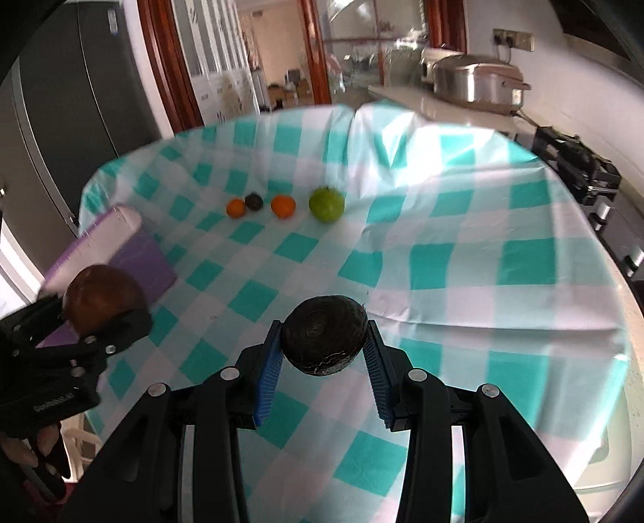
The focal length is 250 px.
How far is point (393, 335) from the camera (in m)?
0.269
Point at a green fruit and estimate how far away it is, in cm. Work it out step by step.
Location: (325, 202)
Endpoints: (308, 204), (344, 204)
Size in pixels = 344 - 308 = 36 px
Actual size: about 6.0 cm
Distance from the camera = focal length * actual size / size in pixels = 250 * 6.0 / 36 = 41.7 cm
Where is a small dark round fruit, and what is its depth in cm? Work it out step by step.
Location: (323, 333)
Endpoints: (281, 335), (364, 335)
Size in pixels = 364 - 281 = 83 px
Actual size: about 3.7 cm
Distance from the camera = focal length * actual size / size in pixels = 250 * 3.7 / 83 = 11.1 cm
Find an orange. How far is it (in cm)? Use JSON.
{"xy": [282, 204], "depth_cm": 43.0}
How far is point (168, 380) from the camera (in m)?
0.255
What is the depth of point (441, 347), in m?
0.220
